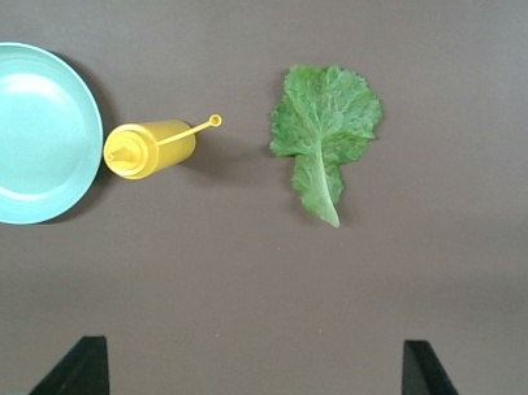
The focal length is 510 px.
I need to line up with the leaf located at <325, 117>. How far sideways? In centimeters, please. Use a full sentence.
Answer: Relative to the jaws, the side-to-side position of the leaf located at <325, 117> is 4.9 centimeters right.
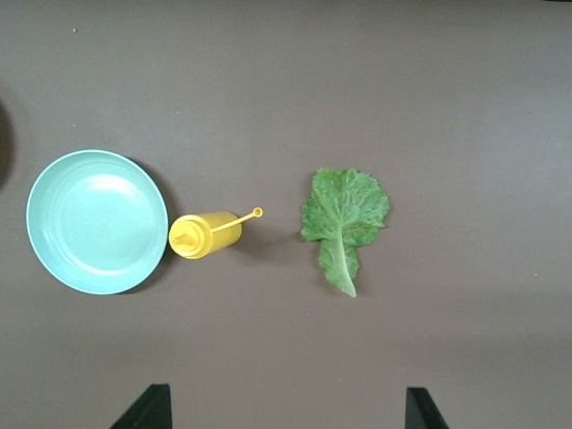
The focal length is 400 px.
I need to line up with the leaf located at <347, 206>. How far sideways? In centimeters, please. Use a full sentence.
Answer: Relative to the jaws, the side-to-side position of the leaf located at <347, 206> is 5.3 centimeters right.
